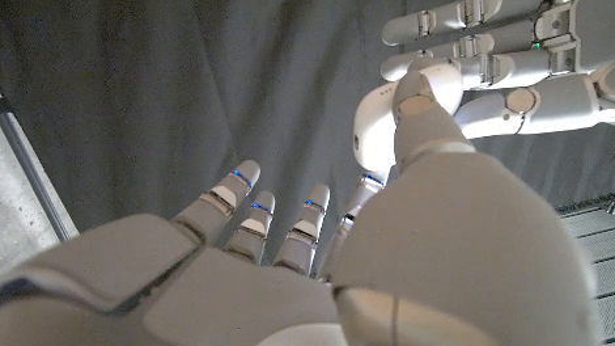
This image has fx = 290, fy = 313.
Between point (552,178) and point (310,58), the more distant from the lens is point (552,178).
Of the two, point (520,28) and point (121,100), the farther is point (121,100).
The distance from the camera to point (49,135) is 57.8cm.
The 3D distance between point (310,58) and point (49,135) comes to 52.9cm.
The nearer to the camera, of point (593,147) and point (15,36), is point (15,36).
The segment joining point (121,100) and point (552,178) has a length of 113.7cm.
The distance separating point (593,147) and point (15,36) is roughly 137.2cm.
